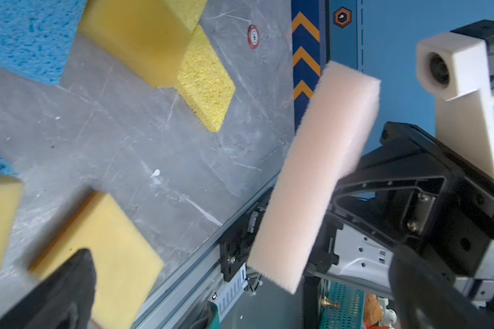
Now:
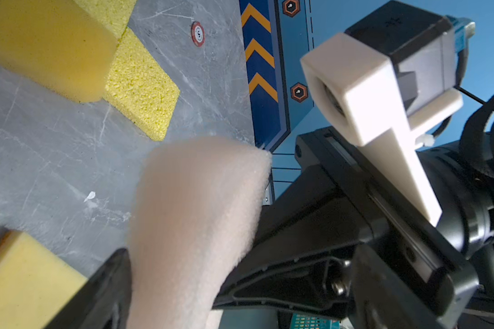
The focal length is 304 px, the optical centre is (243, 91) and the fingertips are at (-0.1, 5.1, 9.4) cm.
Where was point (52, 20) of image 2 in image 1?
[144, 12]
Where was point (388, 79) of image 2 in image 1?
[482, 54]
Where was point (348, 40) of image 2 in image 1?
[452, 34]
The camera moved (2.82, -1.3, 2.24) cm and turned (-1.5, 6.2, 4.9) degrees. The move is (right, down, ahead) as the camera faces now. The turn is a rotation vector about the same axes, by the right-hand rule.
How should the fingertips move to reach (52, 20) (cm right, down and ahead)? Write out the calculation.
Same point in image 1: (144, 12)
Lens distortion: small
Without the rotation = (144, 12) rotated by (1.5, -6.2, -4.9) degrees = (98, 10)
Disparity in x = 98 - 52 = 46 px
Pixels from centre = 98 - 243 = -145 px
Depth = (focal length * move right - pixels from centre * move ahead) / disparity = (304 * 2.82 - (-145) * 2.24) / 46 = (857.28 - (-324.8)) / 46 = 1182.08 / 46 = 25.7 cm
Right of the camera ~ -16.1 cm
Down from the camera ~ -5.6 cm
Offset = (right, down, depth) - fingertips = (-16.1, -5.6, 25.7) - (-0.1, 5.1, 9.4) = (-16.0, -10.7, 16.3) cm
Would the fingertips close on that exact spot? no
